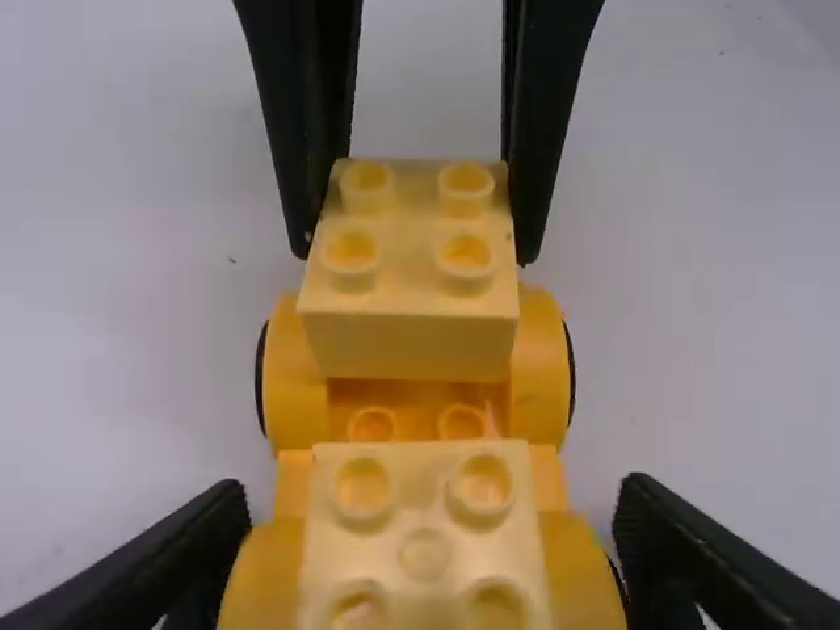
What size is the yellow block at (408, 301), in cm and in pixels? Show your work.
Real size ≈ 3.8 cm
Opposite edges: (406, 378), (412, 161)
Size in pixels = sqrt((412 - 406)^2 + (378 - 161)^2) = 217 px
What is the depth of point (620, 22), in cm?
23.3
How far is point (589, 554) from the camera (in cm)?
7.4
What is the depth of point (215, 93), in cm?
19.0
